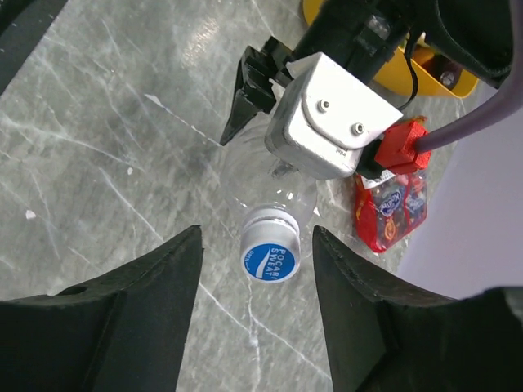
Seen from the reverse side of a transparent slide of this photo, which side of the red snack packet near column 389, row 207 is the bottle near column 271, row 198 on: left or right?
Right

If someone looked at this image through the back of the sheet, on which side of the red snack packet near column 389, row 207 would they see the bottle near column 271, row 198, left or right?
Right

